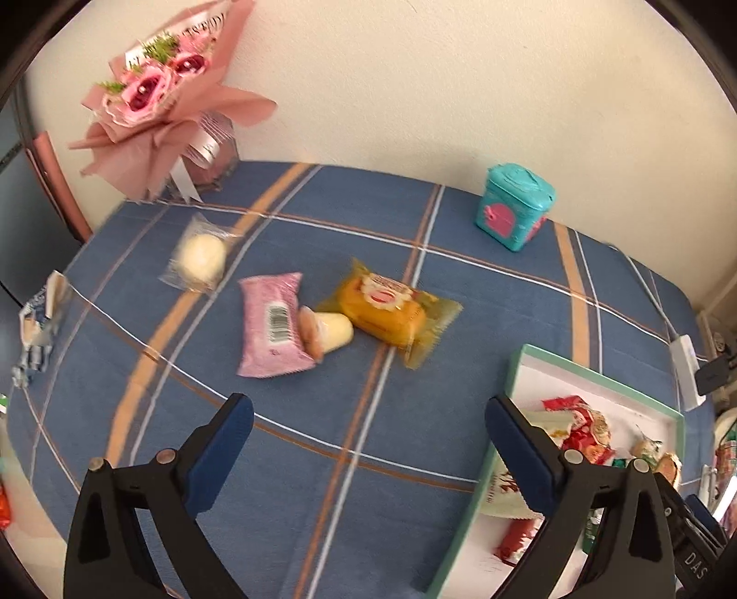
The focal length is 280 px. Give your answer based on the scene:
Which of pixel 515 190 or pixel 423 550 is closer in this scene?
pixel 423 550

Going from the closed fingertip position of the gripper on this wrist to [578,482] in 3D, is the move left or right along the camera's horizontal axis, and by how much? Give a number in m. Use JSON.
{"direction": "right", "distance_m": 0.058}

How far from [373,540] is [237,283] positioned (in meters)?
0.282

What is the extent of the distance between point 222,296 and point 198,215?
0.187 metres

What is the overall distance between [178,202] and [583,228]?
2.285 feet

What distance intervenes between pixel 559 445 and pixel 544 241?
0.953 feet

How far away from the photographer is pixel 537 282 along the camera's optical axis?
11.53 inches

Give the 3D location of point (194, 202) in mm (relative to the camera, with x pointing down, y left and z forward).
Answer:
(-191, 288, 380)

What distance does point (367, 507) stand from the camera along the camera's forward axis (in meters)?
0.181

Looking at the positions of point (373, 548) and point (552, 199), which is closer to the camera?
point (373, 548)

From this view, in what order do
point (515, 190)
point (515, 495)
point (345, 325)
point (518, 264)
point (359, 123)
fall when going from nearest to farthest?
point (515, 495), point (345, 325), point (515, 190), point (518, 264), point (359, 123)

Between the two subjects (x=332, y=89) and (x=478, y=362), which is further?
(x=332, y=89)

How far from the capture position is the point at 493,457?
0.591 feet

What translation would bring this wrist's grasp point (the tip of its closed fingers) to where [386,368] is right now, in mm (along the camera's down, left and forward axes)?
(10, -17, 112)

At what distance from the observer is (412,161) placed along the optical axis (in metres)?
0.383

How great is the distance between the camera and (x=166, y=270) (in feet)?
0.989

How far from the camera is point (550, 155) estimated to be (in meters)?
0.293

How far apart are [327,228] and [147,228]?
32.8 centimetres

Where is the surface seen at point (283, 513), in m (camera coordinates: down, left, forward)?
(0.152, 0.065, 0.175)

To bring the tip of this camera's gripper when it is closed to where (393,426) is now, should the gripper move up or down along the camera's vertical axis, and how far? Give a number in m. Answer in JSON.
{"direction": "down", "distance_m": 0.054}

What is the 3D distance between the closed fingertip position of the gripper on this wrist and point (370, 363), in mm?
115

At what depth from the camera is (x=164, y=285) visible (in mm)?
288

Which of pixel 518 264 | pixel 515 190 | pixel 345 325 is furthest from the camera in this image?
pixel 518 264

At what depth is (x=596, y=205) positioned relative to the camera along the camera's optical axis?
0.314m

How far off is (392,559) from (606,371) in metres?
0.292

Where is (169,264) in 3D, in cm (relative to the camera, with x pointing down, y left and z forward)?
(-7.0, 26.5, 30.7)

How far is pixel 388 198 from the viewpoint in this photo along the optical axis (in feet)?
1.206
